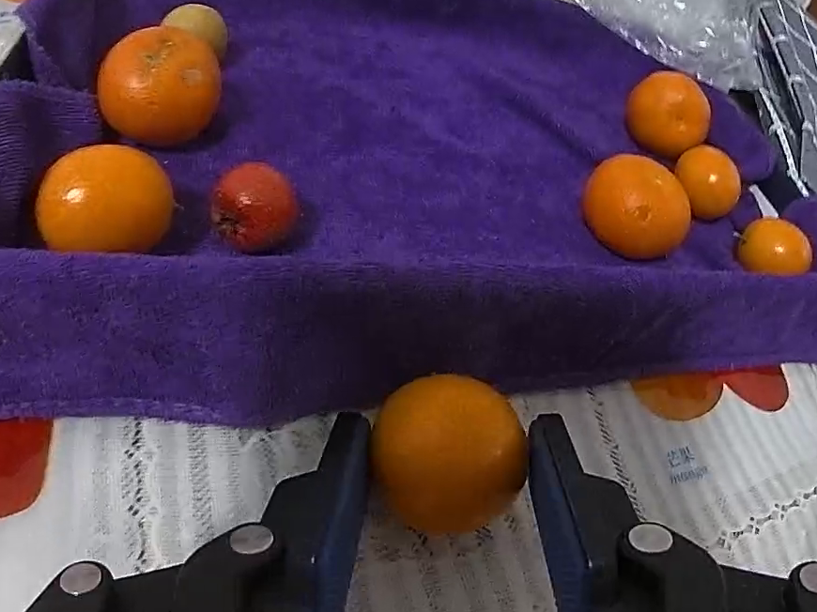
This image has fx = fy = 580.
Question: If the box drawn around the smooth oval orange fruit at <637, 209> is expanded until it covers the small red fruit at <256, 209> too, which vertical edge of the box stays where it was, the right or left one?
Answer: Right

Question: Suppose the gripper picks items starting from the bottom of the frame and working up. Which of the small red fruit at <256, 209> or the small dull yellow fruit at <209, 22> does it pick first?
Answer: The small red fruit

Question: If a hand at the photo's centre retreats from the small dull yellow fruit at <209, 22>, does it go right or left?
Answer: Right

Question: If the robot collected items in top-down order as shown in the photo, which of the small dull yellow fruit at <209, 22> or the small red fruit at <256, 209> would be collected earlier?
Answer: The small dull yellow fruit

